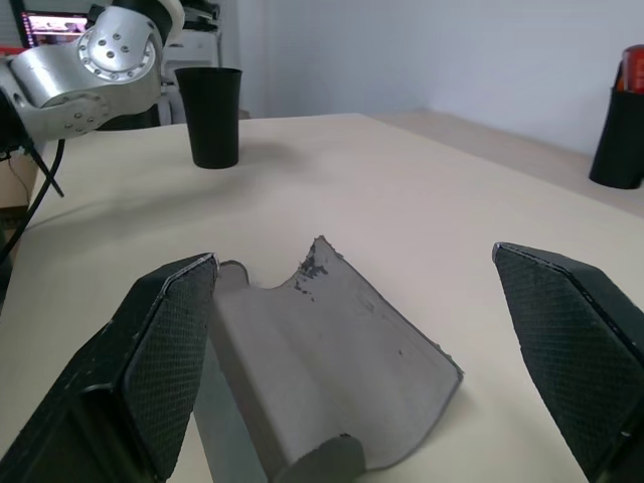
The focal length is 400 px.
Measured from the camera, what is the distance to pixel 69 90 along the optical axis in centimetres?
29.4

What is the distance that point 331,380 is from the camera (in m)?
0.210

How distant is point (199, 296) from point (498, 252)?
72 millimetres

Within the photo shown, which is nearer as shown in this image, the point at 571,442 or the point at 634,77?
the point at 571,442

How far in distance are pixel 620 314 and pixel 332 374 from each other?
166 millimetres

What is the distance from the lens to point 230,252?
33.1 centimetres

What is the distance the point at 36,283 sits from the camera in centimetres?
28.7

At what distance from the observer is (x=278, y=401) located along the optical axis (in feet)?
0.632

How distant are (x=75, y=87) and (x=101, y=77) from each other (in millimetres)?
21

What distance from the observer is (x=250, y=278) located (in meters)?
0.298

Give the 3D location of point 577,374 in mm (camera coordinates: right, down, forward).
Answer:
(47, 24, 70)

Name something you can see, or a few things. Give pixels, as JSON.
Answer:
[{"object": "cup", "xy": [209, 116]}]

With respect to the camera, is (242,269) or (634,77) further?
(634,77)

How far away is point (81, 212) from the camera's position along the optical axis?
1.282 feet

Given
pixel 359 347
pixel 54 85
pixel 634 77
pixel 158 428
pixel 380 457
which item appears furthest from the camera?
pixel 634 77

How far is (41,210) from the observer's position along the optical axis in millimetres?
393

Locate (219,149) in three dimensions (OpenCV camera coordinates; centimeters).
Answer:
(-12.5, -11.9, 51.4)

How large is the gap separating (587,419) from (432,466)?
4.89 inches
